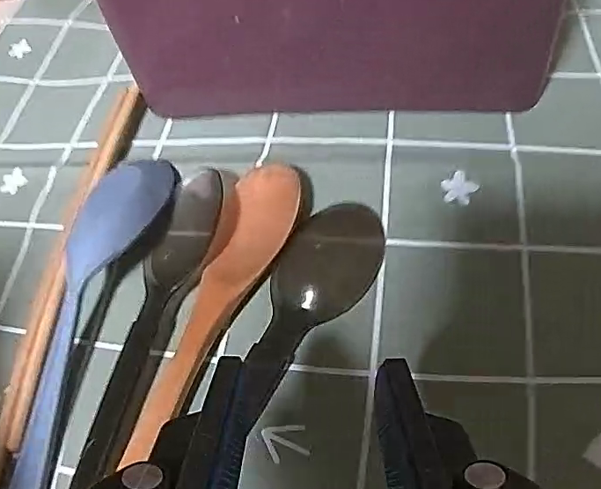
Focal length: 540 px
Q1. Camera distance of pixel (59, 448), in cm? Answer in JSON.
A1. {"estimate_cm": 16.1}

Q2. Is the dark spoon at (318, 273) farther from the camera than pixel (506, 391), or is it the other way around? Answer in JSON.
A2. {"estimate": "dark spoon at (318, 273)"}

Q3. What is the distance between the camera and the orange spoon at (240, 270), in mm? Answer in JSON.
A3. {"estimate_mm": 181}

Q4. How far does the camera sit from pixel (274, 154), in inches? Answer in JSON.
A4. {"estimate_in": 8.5}

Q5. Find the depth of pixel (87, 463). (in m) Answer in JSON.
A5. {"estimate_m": 0.156}

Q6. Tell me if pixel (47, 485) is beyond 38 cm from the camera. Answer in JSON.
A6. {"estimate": false}

